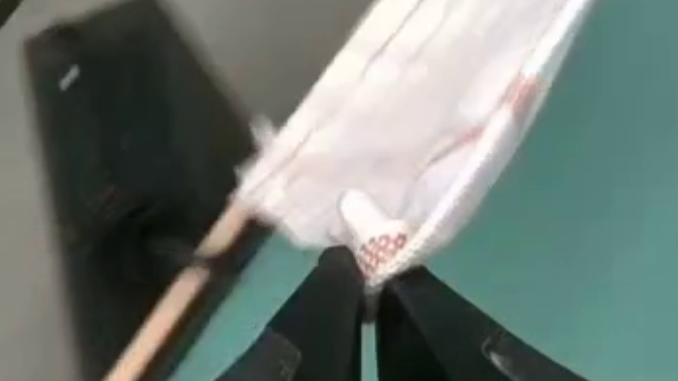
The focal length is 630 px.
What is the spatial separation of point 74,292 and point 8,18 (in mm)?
1246

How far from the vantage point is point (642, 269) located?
0.504 meters

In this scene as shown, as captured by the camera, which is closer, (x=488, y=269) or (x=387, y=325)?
(x=387, y=325)

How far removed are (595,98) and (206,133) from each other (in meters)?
0.516

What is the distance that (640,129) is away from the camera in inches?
21.24

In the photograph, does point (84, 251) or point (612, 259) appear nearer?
point (612, 259)

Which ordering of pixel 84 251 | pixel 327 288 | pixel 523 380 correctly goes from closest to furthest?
pixel 523 380 < pixel 327 288 < pixel 84 251

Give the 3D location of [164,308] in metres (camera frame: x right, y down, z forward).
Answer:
(-0.148, 0.099, 0.528)

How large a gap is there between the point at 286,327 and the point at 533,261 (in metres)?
0.472

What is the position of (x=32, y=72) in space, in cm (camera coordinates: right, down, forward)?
(-46.4, -17.8, 92.1)

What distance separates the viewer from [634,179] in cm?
52.6

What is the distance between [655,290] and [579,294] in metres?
0.056

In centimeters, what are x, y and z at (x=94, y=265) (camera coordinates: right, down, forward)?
(-31.5, 9.6, 79.5)

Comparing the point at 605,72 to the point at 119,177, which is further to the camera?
the point at 119,177

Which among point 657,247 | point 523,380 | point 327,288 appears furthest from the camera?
point 657,247

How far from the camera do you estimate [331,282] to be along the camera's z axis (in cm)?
9.0

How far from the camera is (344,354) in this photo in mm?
69

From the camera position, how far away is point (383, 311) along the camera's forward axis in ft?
0.300

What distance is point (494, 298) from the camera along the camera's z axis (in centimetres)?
51.2

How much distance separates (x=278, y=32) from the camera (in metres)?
1.552

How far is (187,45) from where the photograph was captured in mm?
948

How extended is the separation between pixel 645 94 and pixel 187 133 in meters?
0.557

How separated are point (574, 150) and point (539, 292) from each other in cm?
12.6
